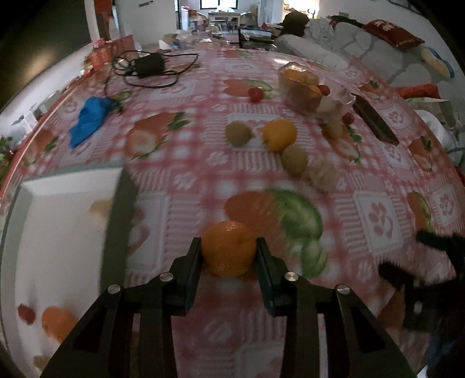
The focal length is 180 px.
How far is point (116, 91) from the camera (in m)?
0.270
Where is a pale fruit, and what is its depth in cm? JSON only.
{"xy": [322, 174], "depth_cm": 16.4}
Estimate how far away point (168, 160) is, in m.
0.167
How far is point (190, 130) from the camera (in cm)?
19.1
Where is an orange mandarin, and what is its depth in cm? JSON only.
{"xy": [228, 247], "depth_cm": 9.6}
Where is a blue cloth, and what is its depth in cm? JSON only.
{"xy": [88, 119], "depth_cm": 19.7}
